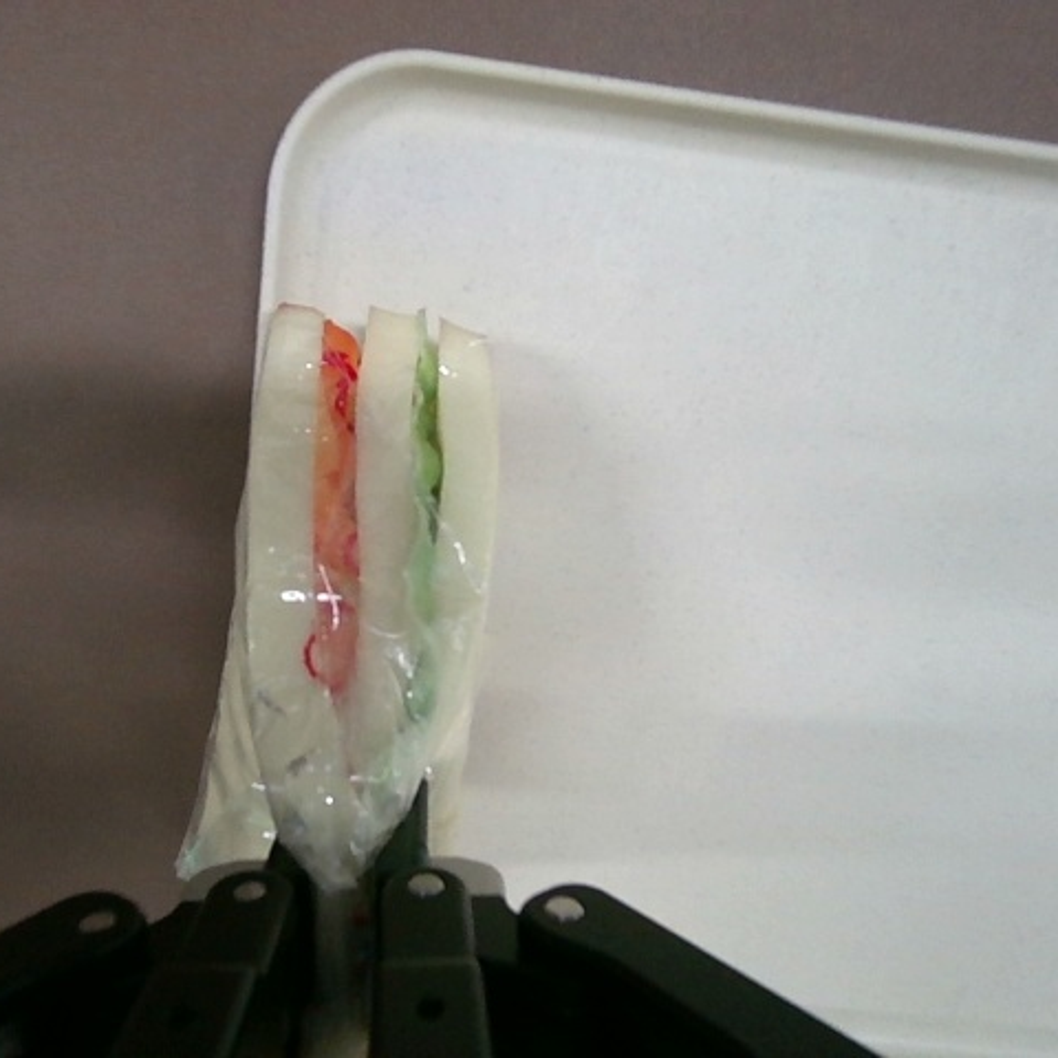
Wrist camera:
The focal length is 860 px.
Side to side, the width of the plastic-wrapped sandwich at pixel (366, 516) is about 4.4 centimetres.
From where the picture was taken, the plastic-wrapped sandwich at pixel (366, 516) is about 15.5 centimetres away.
